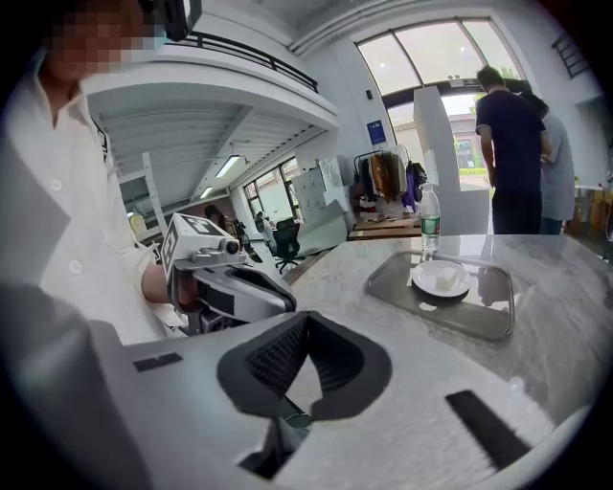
Question: How far from point (323, 215) is point (319, 151) (centimeters)?
Answer: 161 cm

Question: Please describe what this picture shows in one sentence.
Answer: The picture shows a fisheye view of a bright, high-ceilinged room in which a person in a white shirt holds a gripper device beside a marble-patterned table bearing a tray, a plate and a bottle, while two people stand near a rack of clothes in the background.

Question: Where along the depth axis is the plate at (440, 278), counting from the camera (centimeters)?
Answer: 29 cm

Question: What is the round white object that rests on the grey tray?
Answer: It is a plate.

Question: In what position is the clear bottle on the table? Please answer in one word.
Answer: Upright

Question: Give an estimate of the distance between point (200, 136) and the plate at (440, 278). Give it in centimeters.
Answer: 329 cm

